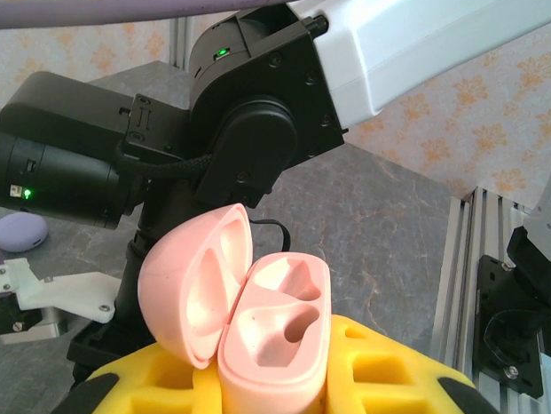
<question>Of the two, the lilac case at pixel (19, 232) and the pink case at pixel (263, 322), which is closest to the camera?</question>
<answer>pink case</answer>
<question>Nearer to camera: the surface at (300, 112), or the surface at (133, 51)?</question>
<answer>surface at (300, 112)</answer>
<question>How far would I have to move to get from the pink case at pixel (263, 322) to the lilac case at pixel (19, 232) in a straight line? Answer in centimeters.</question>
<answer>39.5</answer>
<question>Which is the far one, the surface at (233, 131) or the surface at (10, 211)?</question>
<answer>surface at (10, 211)</answer>
